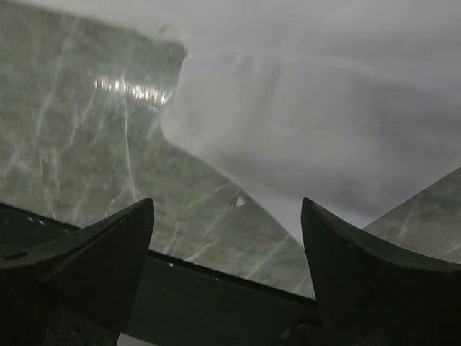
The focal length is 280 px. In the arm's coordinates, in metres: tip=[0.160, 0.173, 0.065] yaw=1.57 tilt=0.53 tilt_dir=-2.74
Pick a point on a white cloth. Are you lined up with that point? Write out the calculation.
White cloth: at (325, 101)
Going straight down, the gripper lands at: (247, 167)
Offset right in the picture ≈ 0.048 m
Offset up in the picture ≈ 0.047 m
Picture right, in the arm's axes = (cos(yaw), sin(yaw)) = (cos(1.57), sin(1.57)) = (0.001, 1.000)
Picture up, in the arm's axes = (-sin(yaw), cos(yaw)) = (-1.000, 0.001)
Move = offset right × picture right + offset up × picture up = 0.048 × (0.001, 1.000) + 0.047 × (-1.000, 0.001) = (-0.047, 0.048) m
Goal = tip + move = (0.160, 0.173) + (-0.047, 0.048) = (0.113, 0.221) m
Length of the move = √((-0.047)² + 0.048²) = 0.067 m
Lined up (within 0.02 m)? 0.067 ≥ 0.02, so no
